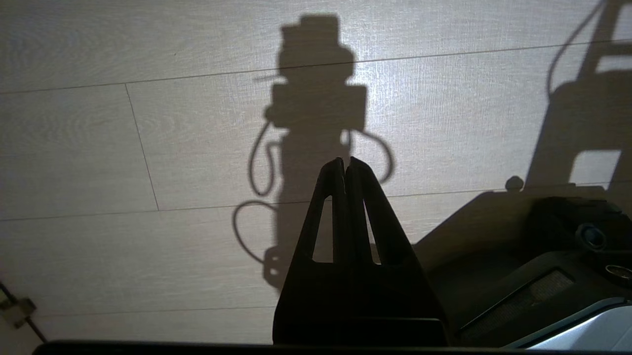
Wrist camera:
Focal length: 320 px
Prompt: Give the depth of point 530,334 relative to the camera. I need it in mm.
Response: ~278 millimeters.

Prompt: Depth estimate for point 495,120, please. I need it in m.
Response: ~0.451 meters.

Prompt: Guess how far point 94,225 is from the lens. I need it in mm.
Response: ~531 millimeters.

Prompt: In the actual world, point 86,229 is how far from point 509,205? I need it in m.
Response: ~0.682 meters.

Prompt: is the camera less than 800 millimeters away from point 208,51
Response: Yes.

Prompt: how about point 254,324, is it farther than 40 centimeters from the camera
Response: Yes.

